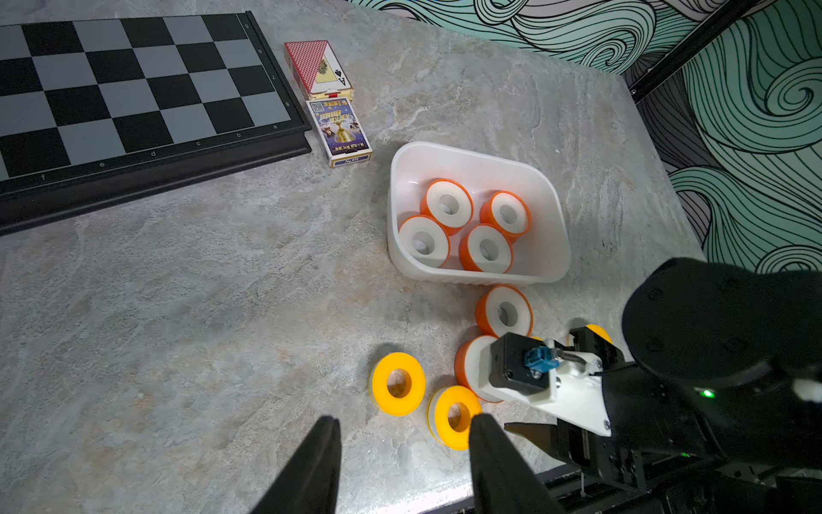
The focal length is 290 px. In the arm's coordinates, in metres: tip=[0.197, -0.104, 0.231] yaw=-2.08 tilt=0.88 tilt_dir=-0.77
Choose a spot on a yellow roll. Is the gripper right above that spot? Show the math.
Yellow roll: pixel (398, 405)
Spot straight below the gripper: (340, 395)
Offset right in the image ~ 0.059 m
Offset up in the image ~ -0.009 m
Image right, in the arm's axes = (cos(yaw), sin(yaw)) = (cos(-2.08), sin(-2.08)) = (-0.487, -0.873)
Image up, in the arm's axes = (-sin(yaw), cos(yaw)) = (0.873, -0.487)
Move = offset right * image right + offset up * image up = 0.059 * (-0.487, -0.873) + (-0.009) * (0.873, -0.487) = (-0.037, -0.047) m
Goal = tip + move = (0.197, -0.104) + (-0.037, -0.047) = (0.160, -0.151) m
Distance to move = sqrt((-0.037)**2 + (-0.047)**2) = 0.060 m
Lined up (within 0.02 m)? 0.060 >= 0.02, so no
